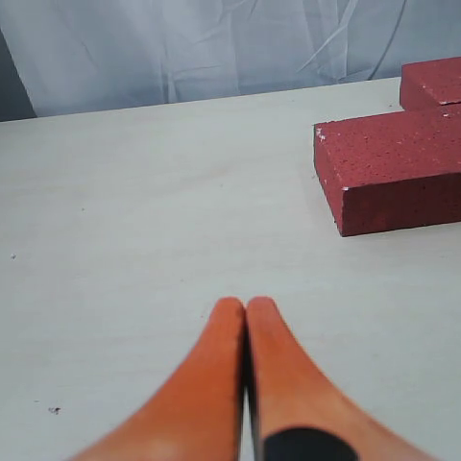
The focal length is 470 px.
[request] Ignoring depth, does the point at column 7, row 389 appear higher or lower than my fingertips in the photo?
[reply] Lower
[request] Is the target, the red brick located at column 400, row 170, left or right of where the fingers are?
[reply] Right
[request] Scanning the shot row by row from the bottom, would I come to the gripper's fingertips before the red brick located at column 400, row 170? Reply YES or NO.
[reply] YES
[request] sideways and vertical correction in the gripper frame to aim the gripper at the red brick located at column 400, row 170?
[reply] 13.0 centimetres right / 3.5 centimetres down
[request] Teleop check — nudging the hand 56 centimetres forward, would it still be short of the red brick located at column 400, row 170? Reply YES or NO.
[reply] NO
